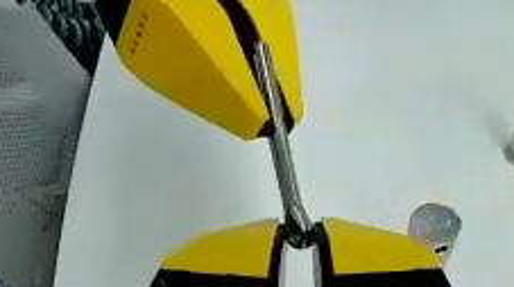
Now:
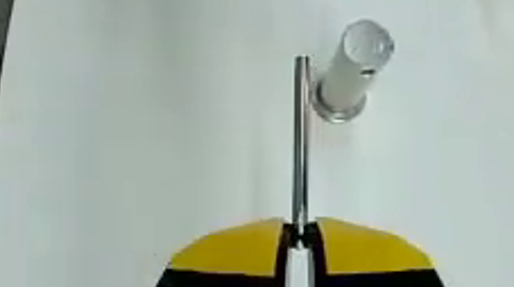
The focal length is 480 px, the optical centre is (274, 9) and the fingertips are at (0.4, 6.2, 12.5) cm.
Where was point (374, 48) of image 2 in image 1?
[442, 225]
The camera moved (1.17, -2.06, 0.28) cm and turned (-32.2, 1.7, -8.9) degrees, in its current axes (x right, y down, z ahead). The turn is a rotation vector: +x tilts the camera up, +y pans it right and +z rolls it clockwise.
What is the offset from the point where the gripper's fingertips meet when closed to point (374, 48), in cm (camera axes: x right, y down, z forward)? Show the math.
Match in image 1: (442, 225)
Lens distortion: too large to triangulate
Estimated depth ≈ 16.7 cm
Right of the camera = (x - centre x) × depth / focal length = (374 - 274) × 16.7 / 480 = 3.5 cm
Down from the camera = (y - centre y) × depth / focal length = (48 - 9) × 16.7 / 480 = 1.4 cm
Offset = (right, down, depth) - fingertips = (3.5, 1.4, 16.7) - (0.4, 6.2, 12.5) = (3.1, -4.8, 4.2) cm
Between the fingers? no
